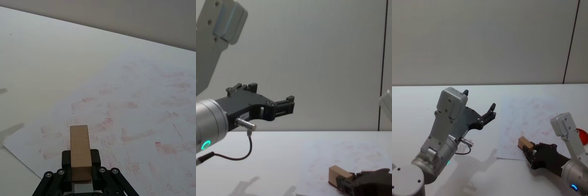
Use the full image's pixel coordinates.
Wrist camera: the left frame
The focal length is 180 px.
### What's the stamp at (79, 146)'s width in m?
0.018 metres

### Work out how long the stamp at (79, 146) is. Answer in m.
0.052 metres

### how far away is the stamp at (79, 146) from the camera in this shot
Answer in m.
0.169 metres

